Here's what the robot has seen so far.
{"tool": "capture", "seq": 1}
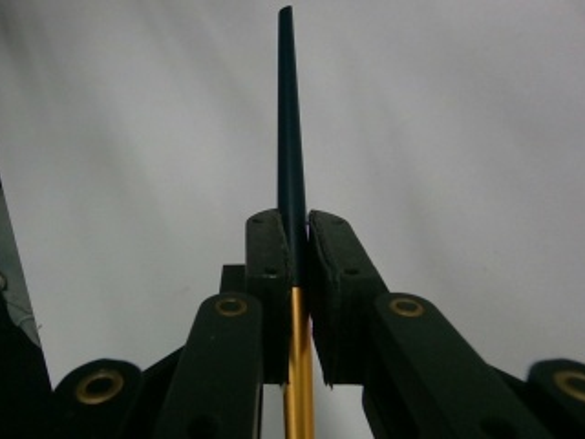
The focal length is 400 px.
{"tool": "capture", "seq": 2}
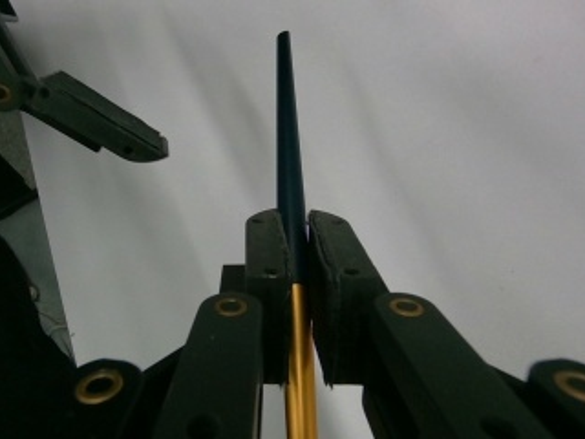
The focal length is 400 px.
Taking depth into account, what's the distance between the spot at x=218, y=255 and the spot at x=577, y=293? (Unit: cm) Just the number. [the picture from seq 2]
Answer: 16.0
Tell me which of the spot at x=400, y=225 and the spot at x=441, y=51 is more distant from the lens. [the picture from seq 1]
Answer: spot at x=441, y=51
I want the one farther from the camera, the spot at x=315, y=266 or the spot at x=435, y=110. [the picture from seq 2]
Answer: spot at x=435, y=110
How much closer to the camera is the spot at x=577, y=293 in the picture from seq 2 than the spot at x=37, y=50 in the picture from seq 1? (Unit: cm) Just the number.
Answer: 4.8
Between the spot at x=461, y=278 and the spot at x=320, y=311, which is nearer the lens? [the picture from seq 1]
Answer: spot at x=320, y=311
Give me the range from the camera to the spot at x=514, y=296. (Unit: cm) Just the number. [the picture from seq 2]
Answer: 18.1
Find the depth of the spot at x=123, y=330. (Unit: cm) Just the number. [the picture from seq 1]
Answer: 17.6
